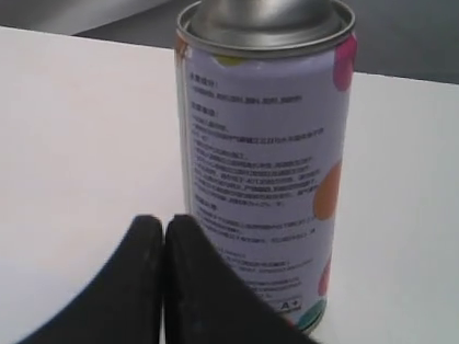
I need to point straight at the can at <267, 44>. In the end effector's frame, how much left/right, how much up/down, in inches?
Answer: Right by 1.3 inches; up by 1.7 inches.
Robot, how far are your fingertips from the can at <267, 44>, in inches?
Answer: Approximately 3.1 inches.
